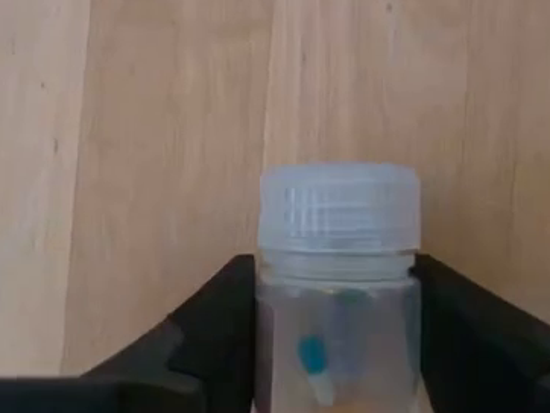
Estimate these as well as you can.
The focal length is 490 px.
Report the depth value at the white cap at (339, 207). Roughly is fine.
Looks like 0.09 m.
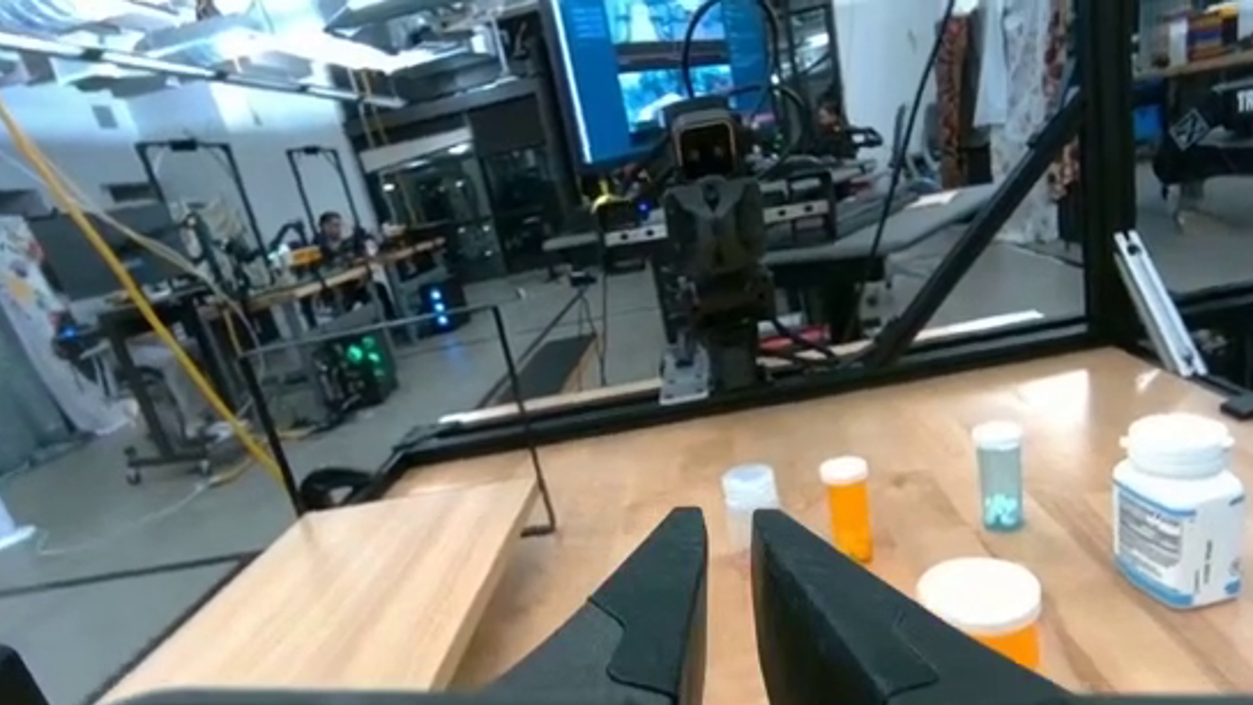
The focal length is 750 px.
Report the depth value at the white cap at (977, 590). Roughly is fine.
Looks like 0.29 m.
